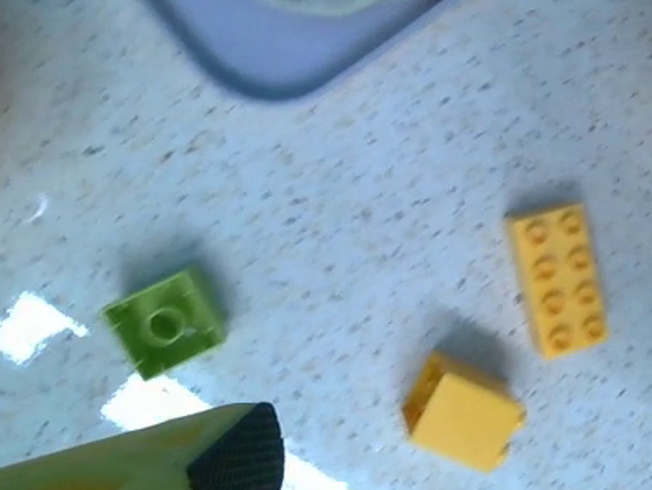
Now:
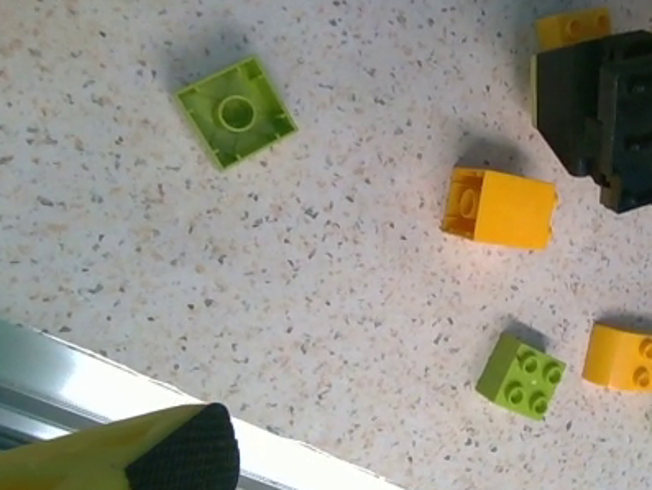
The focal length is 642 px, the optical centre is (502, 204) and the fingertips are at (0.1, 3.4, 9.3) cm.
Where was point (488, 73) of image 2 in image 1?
[464, 266]
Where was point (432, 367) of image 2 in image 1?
out of view
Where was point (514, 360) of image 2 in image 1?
out of view
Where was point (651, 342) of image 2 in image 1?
out of view
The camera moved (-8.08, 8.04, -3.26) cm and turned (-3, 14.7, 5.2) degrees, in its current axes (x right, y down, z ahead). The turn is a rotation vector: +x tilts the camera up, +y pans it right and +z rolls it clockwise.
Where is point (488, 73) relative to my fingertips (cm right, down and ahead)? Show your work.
Match in image 1: (464, 266)
Lens distortion: small
Without the rotation = (464, 266) rotated by (3, -14.7, -5.2) degrees = (298, 245)
Disparity in x = 298 - 488 = -190 px
Pixels from centre = 298 - 502 = -204 px
Depth = (focal length * move right - pixels from centre * move ahead) / disparity = (642 * (-8.08) - (-204) * (-3.26)) / (-190) = (-5187.36 - 665.04) / (-190) = -5852.4 / (-190) = 30.8 cm
Right of the camera = (x - centre x) * depth / focal length = (488 - 502) * 30.8 / 642 = -0.7 cm
Down from the camera = (y - centre y) * depth / focal length = (73 - 204) * 30.8 / 642 = -6.3 cm
From the fingertips = (right, down, depth) - fingertips = (-0.7, -6.3, 30.8) - (0.1, 3.4, 9.3) = (-0.8, -9.7, 21.5) cm
Between the fingers? no
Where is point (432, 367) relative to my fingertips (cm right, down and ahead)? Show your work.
Match in image 1: out of view, so can't triangulate
Depth by eye ~ 30.5 cm
Right of the camera = (x - centre x) * depth / focal length = (432 - 502) * 30.5 / 642 = -3.3 cm
Down from the camera = (y - centre y) * depth / focal length = (367 - 204) * 30.5 / 642 = 7.7 cm
From the fingertips = (right, down, depth) - fingertips = (-3.3, 7.7, 30.5) - (0.1, 3.4, 9.3) = (-3.4, 4.3, 21.2) cm
Between the fingers? no
